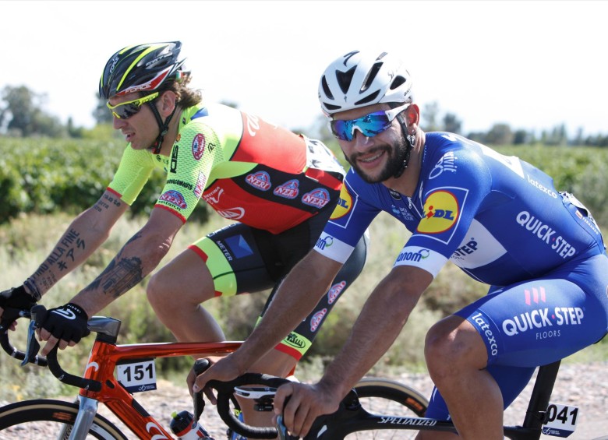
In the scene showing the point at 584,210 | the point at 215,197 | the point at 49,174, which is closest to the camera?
the point at 584,210

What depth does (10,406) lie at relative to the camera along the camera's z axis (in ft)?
8.91

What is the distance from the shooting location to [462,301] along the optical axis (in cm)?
858

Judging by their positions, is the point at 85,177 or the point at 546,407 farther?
the point at 85,177

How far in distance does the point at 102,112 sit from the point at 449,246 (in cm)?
8104

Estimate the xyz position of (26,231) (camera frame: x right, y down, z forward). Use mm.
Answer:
(-4185, 177, 10414)

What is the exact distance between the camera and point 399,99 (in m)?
2.81

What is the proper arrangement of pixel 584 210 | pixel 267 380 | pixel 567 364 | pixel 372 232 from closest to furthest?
pixel 267 380 < pixel 584 210 < pixel 567 364 < pixel 372 232

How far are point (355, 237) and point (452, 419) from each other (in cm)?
89

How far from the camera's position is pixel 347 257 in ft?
10.1

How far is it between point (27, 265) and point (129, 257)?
206 inches

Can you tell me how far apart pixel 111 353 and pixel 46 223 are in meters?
8.52

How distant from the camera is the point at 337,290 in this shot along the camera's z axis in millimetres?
3557

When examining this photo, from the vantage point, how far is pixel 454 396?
8.18 feet

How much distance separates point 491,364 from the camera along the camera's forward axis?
2842 mm

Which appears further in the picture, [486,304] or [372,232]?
[372,232]

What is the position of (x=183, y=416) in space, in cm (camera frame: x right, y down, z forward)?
(-52, 86, 300)

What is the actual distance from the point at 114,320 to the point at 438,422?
4.57 feet

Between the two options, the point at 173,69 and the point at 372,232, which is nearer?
the point at 173,69

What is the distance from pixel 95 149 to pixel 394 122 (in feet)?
84.4

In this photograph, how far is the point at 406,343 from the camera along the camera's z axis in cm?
712

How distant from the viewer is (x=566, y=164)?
26094 mm

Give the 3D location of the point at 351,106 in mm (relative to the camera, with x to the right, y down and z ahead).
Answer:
(187, -452, 2740)
